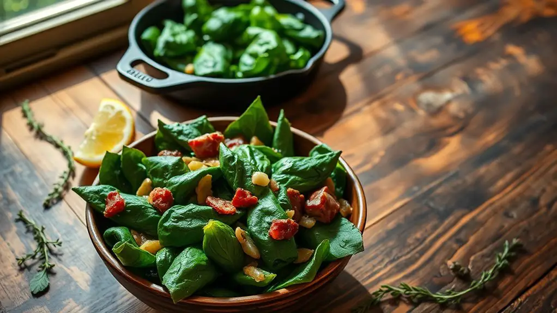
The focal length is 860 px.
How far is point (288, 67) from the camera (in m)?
0.77
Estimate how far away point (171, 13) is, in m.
0.84
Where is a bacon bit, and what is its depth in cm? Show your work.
Pixel: (206, 145)
Opposite edges: (192, 149), (224, 138)
Size in the image = sqrt((224 - 192)^2 + (149 - 138)^2) = 34 px
True size ≈ 2.4 cm
Depth = focal length * true size / size in the image = 860 * 2.4 / 34 = 60.7 cm
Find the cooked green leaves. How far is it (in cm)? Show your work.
Pixel: (188, 224)
Opposite edges: (158, 233), (242, 210)
Size in the image = sqrt((242 - 158)^2 + (233 - 210)^2) = 87 px
True size ≈ 5.7 cm
Depth = focal length * true size / size in the image = 860 * 5.7 / 87 = 56.3 cm
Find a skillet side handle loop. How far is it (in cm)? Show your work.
Pixel: (146, 78)
Opposite edges: (118, 62), (195, 80)
Size in the image = sqrt((195 - 118)^2 + (80 - 62)^2) = 79 px
True size ≈ 6.7 cm
Depth = focal length * true size / size in the image = 860 * 6.7 / 79 = 72.9 cm
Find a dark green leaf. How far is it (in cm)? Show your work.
Pixel: (132, 210)
Opposite edges: (74, 186), (156, 223)
Size in the image = sqrt((156 - 74)^2 + (223 - 186)^2) = 90 px
True size ≈ 6.1 cm
Depth = focal length * true size / size in the image = 860 * 6.1 / 90 = 58.3 cm
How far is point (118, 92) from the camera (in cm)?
80.6
